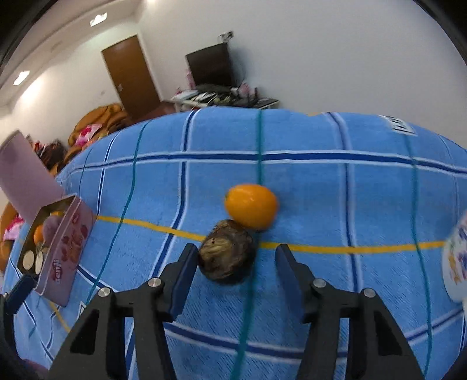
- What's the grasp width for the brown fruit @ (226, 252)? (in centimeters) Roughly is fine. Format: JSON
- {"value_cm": 4}
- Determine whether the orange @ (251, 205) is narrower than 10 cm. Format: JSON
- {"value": true}
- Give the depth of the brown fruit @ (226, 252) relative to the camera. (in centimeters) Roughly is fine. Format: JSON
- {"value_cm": 11}
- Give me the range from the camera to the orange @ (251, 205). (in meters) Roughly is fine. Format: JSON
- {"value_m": 0.13}
